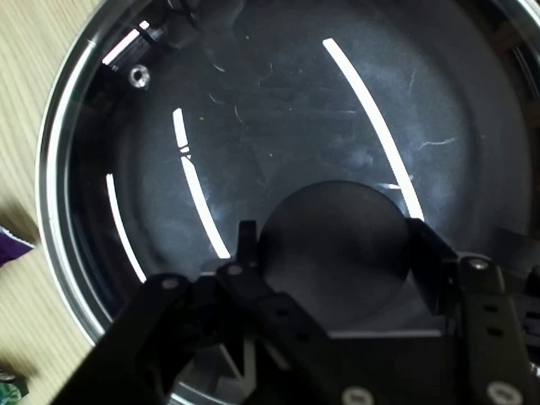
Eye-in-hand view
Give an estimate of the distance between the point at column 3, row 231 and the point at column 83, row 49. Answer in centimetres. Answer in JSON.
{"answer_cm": 13.9}
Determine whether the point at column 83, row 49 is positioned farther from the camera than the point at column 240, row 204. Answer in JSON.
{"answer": false}
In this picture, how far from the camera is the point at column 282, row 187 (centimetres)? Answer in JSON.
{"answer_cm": 26.7}
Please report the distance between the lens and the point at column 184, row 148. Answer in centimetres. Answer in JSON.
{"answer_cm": 25.8}
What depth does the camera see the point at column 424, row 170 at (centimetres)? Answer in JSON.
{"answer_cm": 26.5}
